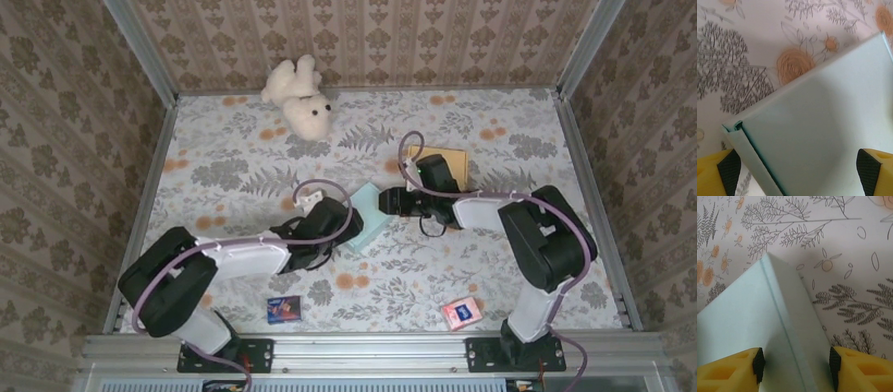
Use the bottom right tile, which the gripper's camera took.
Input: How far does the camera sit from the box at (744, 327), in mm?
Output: I'd say 111 millimetres.
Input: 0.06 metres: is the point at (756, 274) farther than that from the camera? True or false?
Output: True.
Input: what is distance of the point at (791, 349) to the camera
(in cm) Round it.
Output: Somewhere near 9 centimetres.
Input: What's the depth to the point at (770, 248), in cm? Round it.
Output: 17 centimetres or so.
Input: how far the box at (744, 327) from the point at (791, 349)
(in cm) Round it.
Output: ~4 centimetres
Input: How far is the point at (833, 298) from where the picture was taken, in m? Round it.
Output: Close to 0.12 metres.
